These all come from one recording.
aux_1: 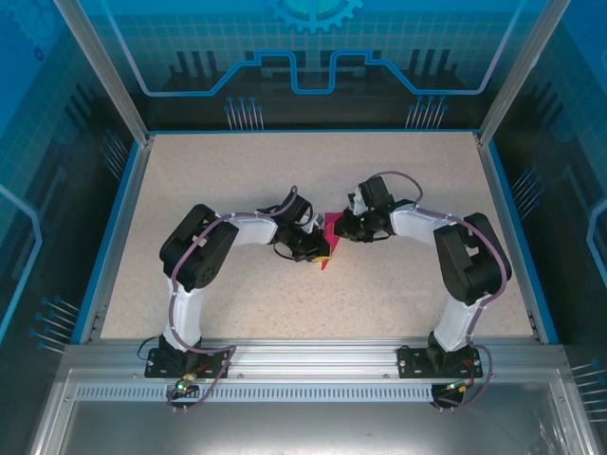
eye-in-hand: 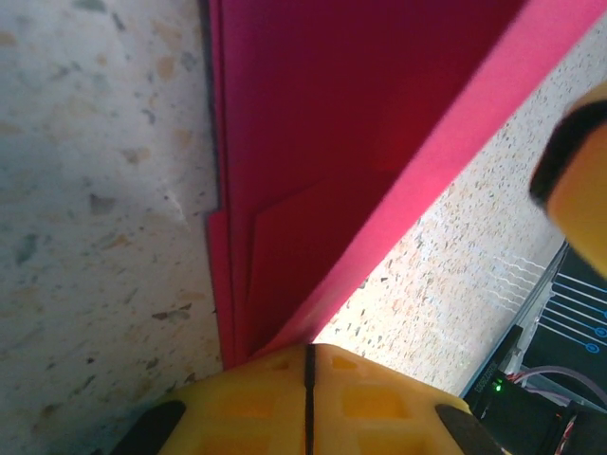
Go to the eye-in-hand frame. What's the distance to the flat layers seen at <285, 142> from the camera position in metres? 0.053 meters.
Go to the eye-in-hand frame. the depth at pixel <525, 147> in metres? 0.181 meters.
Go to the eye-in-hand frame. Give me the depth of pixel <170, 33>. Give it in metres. 0.044 meters.
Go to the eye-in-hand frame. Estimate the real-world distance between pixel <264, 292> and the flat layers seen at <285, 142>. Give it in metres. 0.028 meters.
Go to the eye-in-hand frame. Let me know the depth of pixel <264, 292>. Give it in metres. 0.067 meters.
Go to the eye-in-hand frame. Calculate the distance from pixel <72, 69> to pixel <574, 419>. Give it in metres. 0.444 meters.
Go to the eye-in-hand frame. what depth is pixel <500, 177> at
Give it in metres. 0.167 meters.
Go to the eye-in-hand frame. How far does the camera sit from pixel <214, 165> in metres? 0.056 meters.
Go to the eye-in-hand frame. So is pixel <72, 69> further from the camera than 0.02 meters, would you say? Yes.
